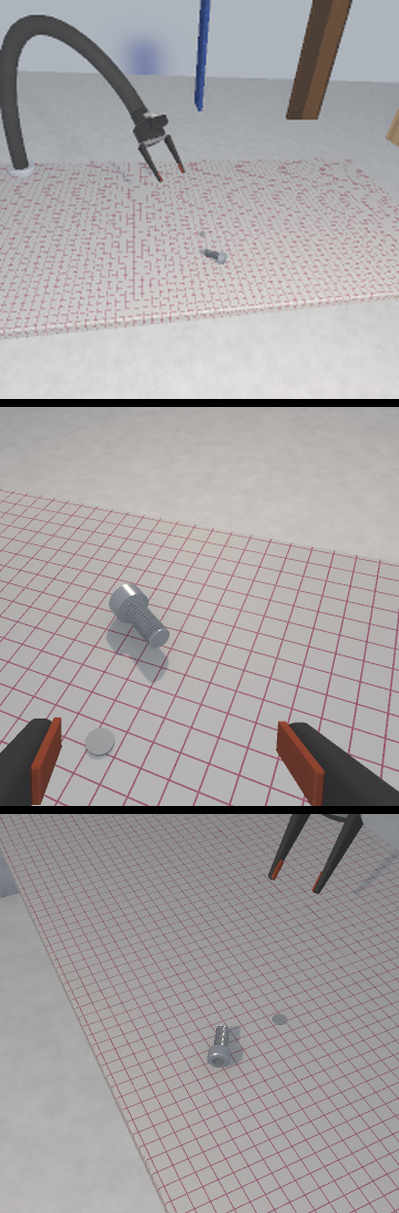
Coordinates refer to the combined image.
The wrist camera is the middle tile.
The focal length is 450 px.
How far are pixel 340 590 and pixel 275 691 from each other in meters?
0.13

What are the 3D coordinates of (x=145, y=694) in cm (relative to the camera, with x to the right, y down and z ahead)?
(-4.1, 6.7, 33.7)

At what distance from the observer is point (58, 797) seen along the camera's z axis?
282 millimetres

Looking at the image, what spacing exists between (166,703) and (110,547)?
0.650ft

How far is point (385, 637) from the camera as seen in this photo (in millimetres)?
378

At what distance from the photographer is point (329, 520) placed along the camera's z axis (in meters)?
1.60

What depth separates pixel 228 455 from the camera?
1947mm

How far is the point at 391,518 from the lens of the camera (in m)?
1.60

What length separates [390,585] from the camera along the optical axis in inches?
16.49

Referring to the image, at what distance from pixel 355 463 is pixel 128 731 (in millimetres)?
1813

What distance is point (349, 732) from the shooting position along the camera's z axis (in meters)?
0.32

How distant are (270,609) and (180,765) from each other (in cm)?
16.1

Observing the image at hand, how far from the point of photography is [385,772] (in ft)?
0.98

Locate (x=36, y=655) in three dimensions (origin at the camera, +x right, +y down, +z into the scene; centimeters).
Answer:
(-13.7, 4.1, 36.3)
